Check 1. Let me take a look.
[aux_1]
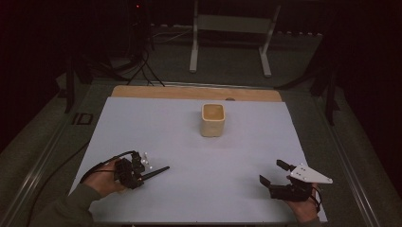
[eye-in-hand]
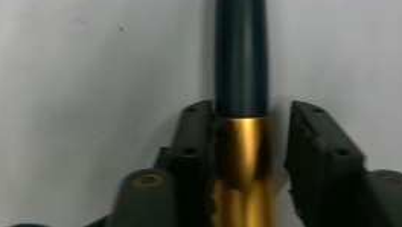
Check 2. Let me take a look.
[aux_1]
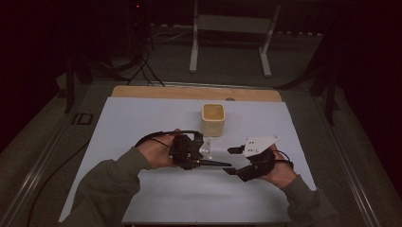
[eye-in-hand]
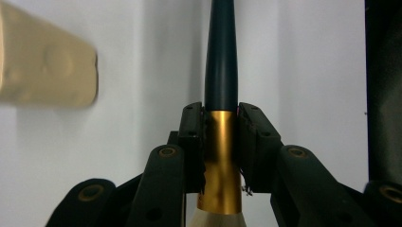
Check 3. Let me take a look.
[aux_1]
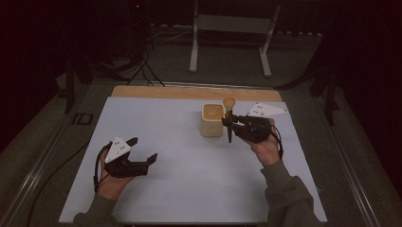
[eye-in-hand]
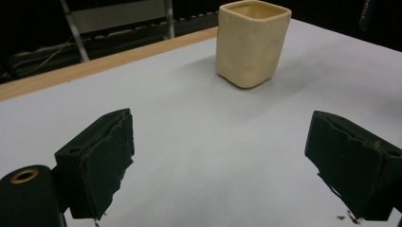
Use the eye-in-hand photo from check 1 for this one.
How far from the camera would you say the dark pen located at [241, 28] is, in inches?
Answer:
3.3 inches
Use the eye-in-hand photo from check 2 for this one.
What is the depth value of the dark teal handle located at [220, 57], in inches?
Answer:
3.4 inches
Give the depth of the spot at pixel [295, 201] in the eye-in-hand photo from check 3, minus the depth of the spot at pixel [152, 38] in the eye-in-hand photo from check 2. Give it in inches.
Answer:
-2.0 inches
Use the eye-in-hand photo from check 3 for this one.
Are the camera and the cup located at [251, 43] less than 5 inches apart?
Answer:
No
